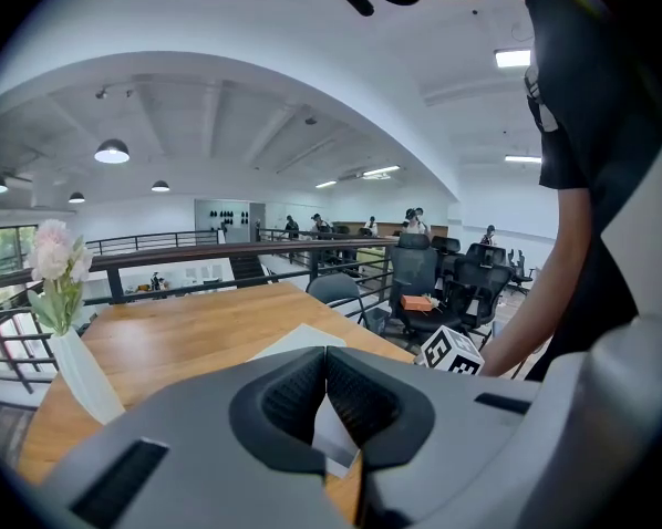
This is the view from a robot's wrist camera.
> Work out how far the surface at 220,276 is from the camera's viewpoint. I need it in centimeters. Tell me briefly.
The estimated depth of the surface at 220,276 from the camera is 379.0 centimeters.
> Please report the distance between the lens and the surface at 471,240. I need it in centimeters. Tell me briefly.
Relative to the camera, the surface at 471,240 sits at a depth of 414.4 centimeters.
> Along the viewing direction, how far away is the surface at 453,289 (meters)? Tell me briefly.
The surface at 453,289 is at a depth of 1.507 meters.
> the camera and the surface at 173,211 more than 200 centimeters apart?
Yes
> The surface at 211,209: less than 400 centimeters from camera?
No
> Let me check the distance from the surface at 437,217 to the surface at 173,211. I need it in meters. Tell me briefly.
The distance separating the surface at 437,217 and the surface at 173,211 is roughly 8.712 meters.
